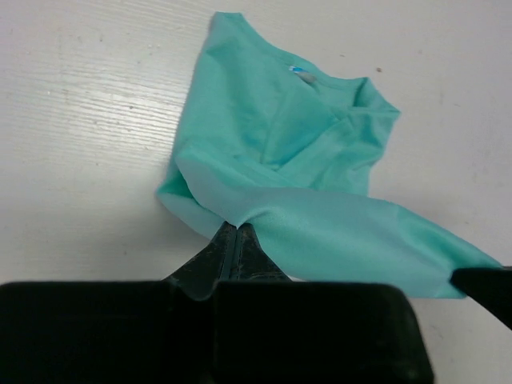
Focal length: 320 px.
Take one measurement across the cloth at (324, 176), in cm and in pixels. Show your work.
Actual size: about 30.1 cm
Endpoints: (185, 106), (500, 265)
Size in the image = sqrt((500 - 185)^2 + (265 - 106)^2) = 353 px
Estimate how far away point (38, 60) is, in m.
0.265
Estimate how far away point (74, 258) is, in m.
0.287
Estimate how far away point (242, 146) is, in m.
0.325
